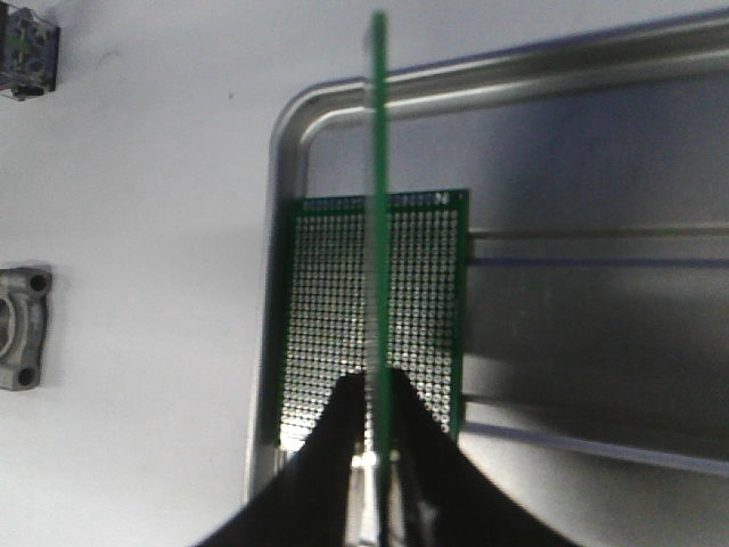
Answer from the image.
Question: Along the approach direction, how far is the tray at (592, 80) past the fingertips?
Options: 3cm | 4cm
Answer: 4cm

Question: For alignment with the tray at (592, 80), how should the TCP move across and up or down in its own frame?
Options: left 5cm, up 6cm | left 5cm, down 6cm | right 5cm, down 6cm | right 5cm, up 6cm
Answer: right 5cm, up 6cm

